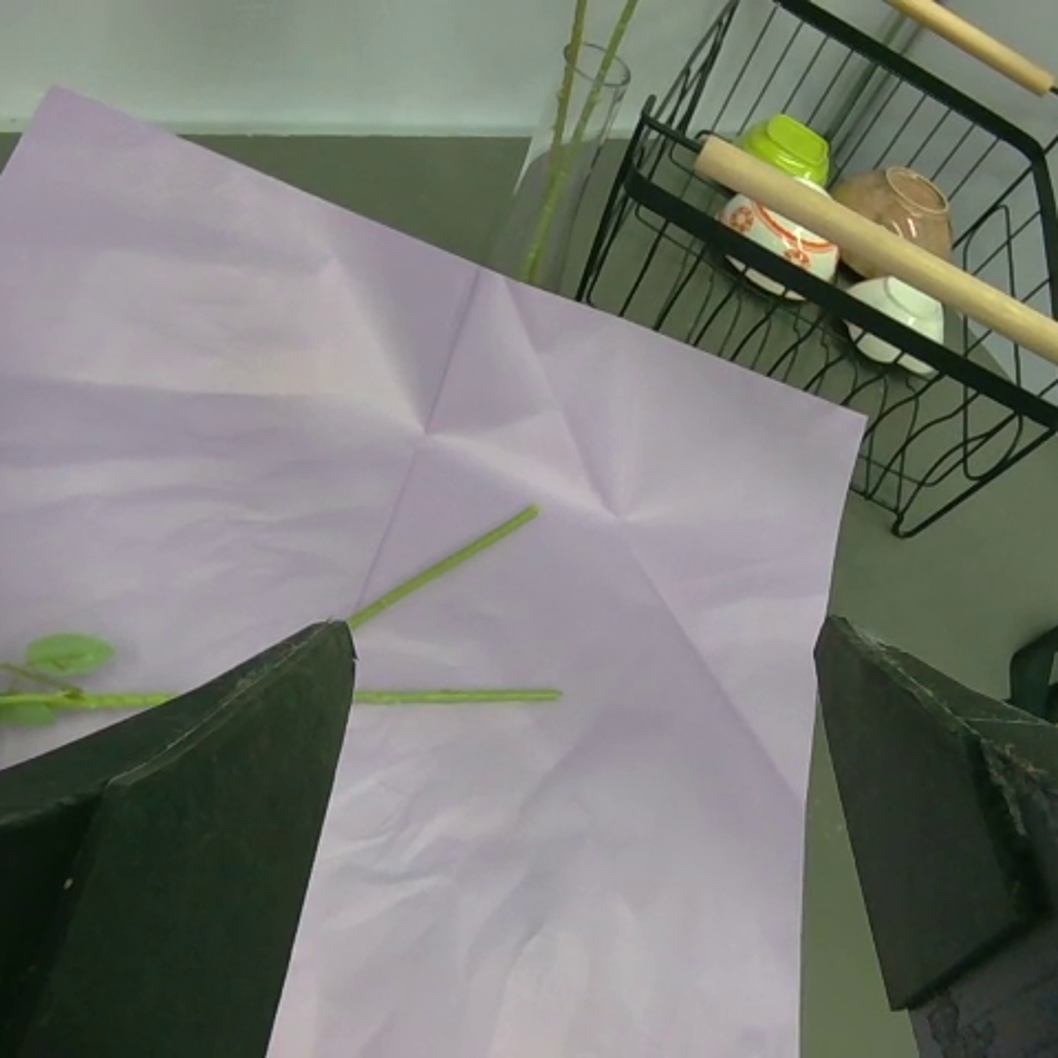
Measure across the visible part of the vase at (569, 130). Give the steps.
True size ≈ 12.6 cm
Endpoints: (522, 279), (597, 46)
Size in pixels = √((597 − 522)² + (279 − 46)²) = 245 px
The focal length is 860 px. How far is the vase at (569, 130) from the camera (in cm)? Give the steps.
Depth = focal length × true size ÷ size in pixels = 860 × 12.6 ÷ 245 = 44.2 cm
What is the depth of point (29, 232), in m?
0.470
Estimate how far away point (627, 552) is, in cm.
52.8
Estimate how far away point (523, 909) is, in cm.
39.6
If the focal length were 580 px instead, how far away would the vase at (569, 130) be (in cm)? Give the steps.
Depth = focal length × true size ÷ size in pixels = 580 × 12.6 ÷ 245 = 29.8 cm
